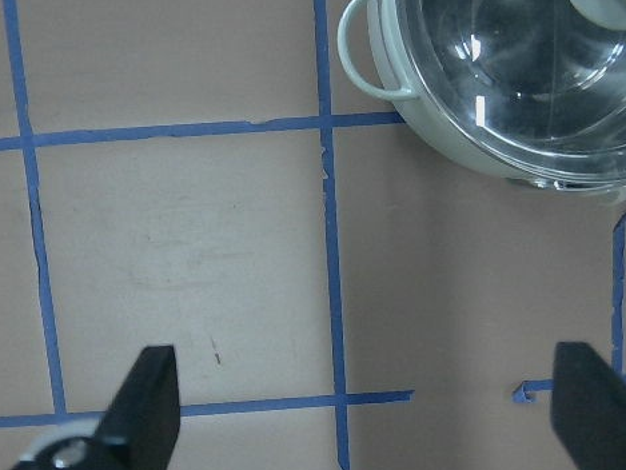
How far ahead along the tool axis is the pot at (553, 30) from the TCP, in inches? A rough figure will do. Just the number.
12

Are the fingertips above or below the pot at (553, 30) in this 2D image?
below

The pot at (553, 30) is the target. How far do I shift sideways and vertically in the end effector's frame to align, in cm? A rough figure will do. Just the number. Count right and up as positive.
(+14, +10)

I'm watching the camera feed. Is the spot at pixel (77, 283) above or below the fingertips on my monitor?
above

